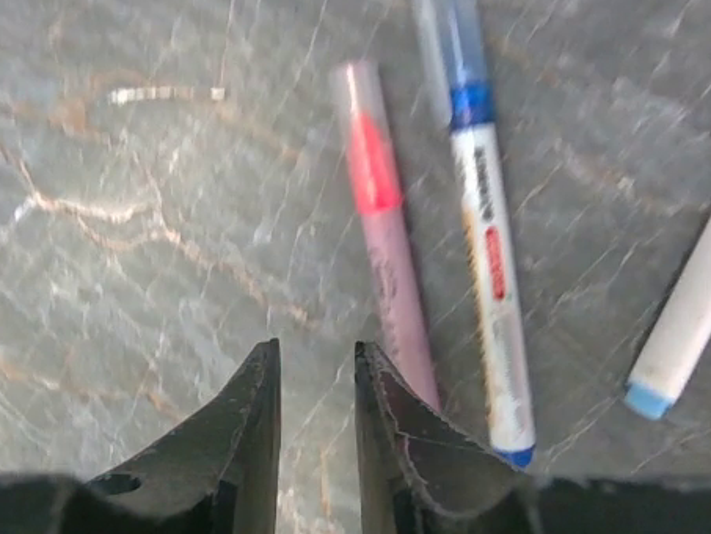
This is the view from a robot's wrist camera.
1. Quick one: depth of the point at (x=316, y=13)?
About 7.2 in.
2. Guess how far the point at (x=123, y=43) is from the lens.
About 7.4 in.
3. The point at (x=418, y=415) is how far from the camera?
About 4.0 in.
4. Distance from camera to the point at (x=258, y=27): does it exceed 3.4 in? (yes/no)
Yes.
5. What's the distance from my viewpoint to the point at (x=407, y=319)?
About 7.4 in.
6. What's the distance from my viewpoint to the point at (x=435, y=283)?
About 7.5 in.
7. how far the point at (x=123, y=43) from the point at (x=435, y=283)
About 4.4 in.
